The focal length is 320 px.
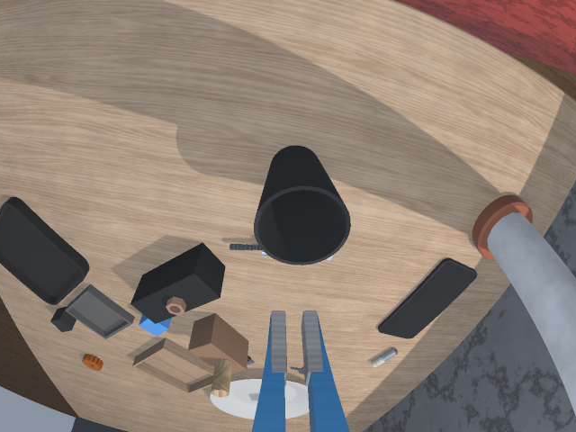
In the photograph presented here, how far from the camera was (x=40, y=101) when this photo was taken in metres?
0.252

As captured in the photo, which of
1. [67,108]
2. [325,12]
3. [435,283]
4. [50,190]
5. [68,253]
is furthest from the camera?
[435,283]

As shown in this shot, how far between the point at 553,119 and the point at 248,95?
0.351m

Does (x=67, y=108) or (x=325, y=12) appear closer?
(x=325, y=12)

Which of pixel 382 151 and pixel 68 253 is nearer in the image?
pixel 382 151

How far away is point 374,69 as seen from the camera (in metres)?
0.260

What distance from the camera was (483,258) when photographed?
39.4 centimetres

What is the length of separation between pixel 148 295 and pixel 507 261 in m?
0.410

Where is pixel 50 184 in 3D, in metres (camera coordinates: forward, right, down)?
(0.308, -0.279, -0.037)

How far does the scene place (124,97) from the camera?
0.861 ft

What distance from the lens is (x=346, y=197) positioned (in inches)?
13.11

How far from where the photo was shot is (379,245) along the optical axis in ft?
1.217

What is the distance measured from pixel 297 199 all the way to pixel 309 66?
4.91 inches

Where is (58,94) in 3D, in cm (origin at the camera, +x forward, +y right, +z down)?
(25.2, -22.9, -12.3)

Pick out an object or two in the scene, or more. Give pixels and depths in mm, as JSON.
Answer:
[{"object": "cup", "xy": [301, 212], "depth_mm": 293}, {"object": "cylinder", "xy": [221, 378], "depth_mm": 382}, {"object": "nut", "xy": [175, 306], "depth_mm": 344}, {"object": "block", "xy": [153, 327], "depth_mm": 402}, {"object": "phone", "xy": [428, 299], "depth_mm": 421}, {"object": "bolt", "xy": [247, 247], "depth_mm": 350}]

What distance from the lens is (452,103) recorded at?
27.6 cm

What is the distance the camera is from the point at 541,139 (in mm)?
295

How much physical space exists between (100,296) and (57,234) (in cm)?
11.3
